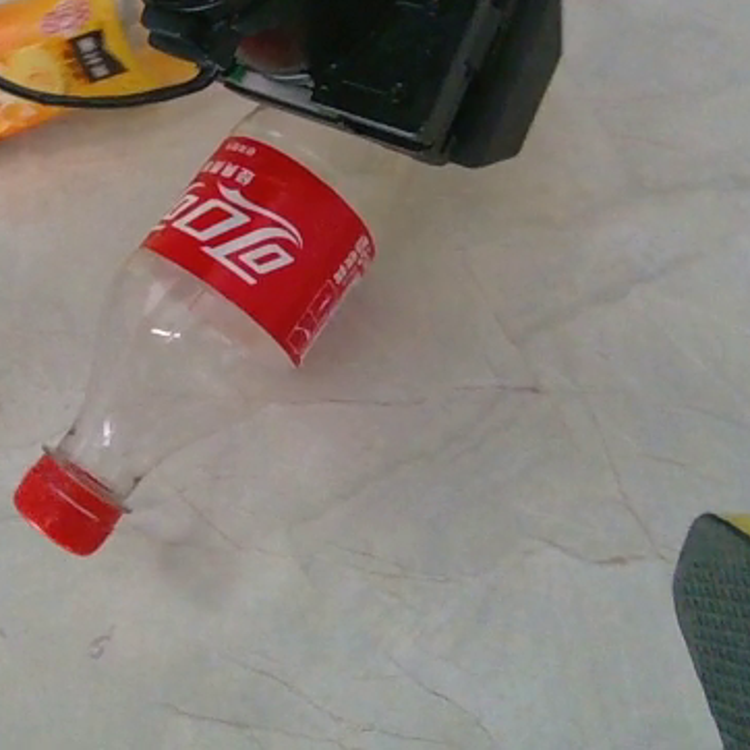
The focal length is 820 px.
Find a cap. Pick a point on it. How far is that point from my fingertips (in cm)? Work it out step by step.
Where the fingertips would meet: at (274, 562), depth: about 9.3 cm
Cap: at (61, 500), depth: about 22.7 cm
Forward = object depth - fingertip depth = 22.7 - 9.3 = 13.4 cm
Right of the fingertips: about -5.8 cm
Down from the fingertips: about 3.3 cm
Distance = sqrt(forward^2 + right^2 + down^2) = sqrt(13.4^2 + (-5.8)^2 + 3.3^2) = 15.0 cm
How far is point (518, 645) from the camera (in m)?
0.22
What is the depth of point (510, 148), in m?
0.24
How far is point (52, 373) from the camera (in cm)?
32.6
